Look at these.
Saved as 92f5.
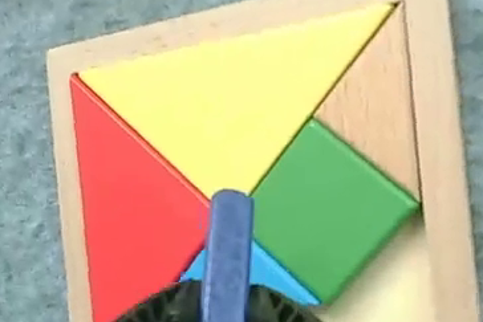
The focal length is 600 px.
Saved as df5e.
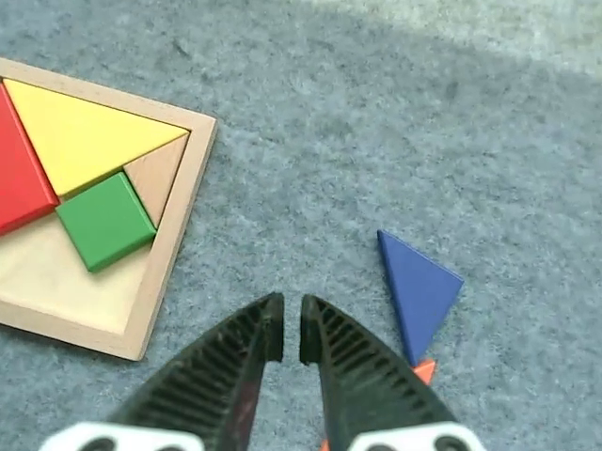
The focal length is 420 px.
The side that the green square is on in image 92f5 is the right.
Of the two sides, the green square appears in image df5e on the left.
